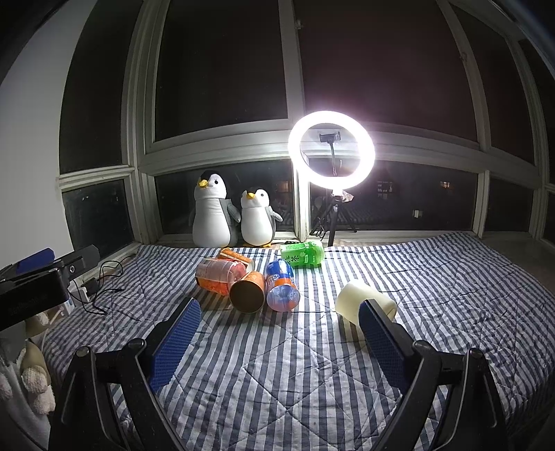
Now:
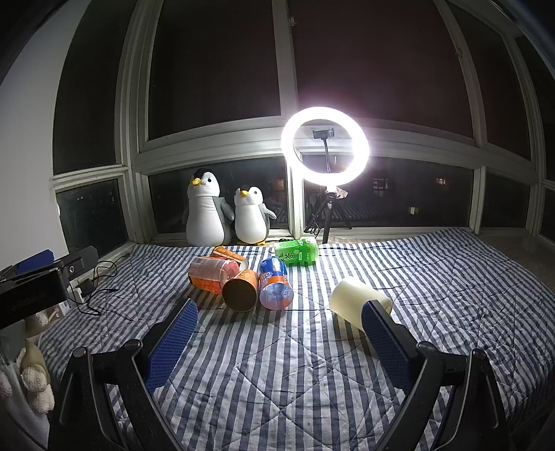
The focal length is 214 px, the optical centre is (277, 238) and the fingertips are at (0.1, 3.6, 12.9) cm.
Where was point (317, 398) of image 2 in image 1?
[323, 399]
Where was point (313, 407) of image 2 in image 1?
[319, 407]
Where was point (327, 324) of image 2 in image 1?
[332, 326]
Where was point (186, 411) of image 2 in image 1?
[193, 411]
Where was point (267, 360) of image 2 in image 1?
[274, 360]
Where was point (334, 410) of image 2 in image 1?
[339, 410]
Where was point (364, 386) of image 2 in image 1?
[368, 387]
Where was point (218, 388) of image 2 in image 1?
[225, 388]
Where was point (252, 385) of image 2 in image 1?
[259, 386]
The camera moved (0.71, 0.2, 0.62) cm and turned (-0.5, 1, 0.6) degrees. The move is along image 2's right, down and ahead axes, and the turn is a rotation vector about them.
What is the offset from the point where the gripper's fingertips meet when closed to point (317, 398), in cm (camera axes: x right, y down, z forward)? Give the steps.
Match in image 1: (323, 399)
Lens distortion: too large to triangulate
Depth by eye ≈ 21.4 cm
Right of the camera ≈ 5.1 cm
Down from the camera ≈ 20.6 cm
From the fingertips = (right, down, depth) - fingertips = (5.1, 20.6, 21.4) - (0.1, 3.6, 12.9) = (5.0, 17.0, 8.5) cm
Between the fingers? no
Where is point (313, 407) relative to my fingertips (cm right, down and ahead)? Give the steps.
Match in image 1: (319, 407)
Lens distortion: too large to triangulate
Depth by eye ≈ 20.2 cm
Right of the camera ≈ 4.5 cm
Down from the camera ≈ 21.1 cm
From the fingertips = (right, down, depth) - fingertips = (4.5, 21.1, 20.2) - (0.1, 3.6, 12.9) = (4.4, 17.5, 7.3) cm
Between the fingers? no
